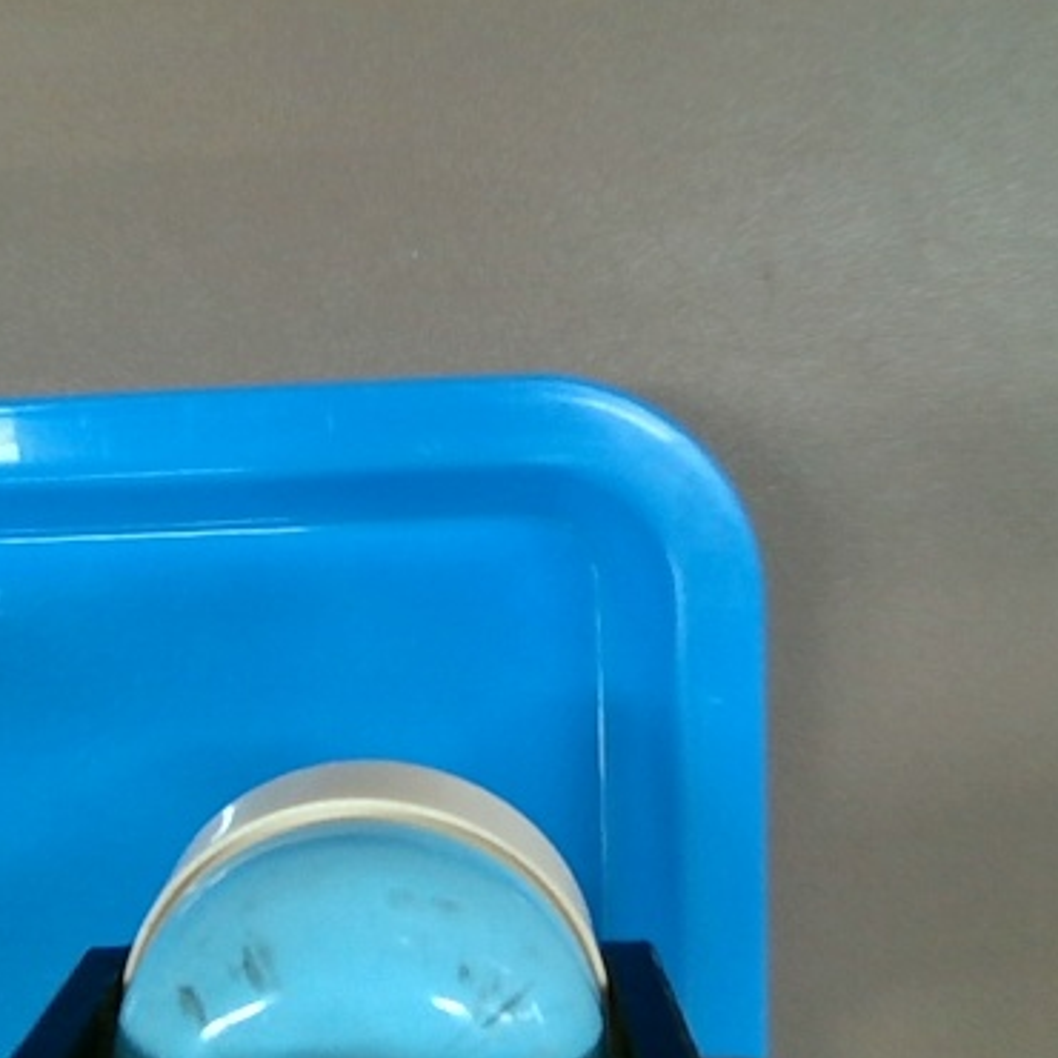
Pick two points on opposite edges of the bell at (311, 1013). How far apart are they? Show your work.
Real size ≈ 5.4 cm
Edge pixels: (121, 1013), (607, 1013)
Size in pixels = 607 − 121 = 486 px
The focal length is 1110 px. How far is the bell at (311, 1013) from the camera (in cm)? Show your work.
Depth = focal length × real size ÷ size in pixels = 1110 × 5.4 ÷ 486 = 12.3 cm
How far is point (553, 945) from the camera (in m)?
0.121
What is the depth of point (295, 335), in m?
0.206
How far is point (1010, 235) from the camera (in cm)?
19.8
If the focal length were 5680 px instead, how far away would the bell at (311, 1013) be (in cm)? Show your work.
Depth = focal length × real size ÷ size in pixels = 5680 × 5.4 ÷ 486 = 63.1 cm
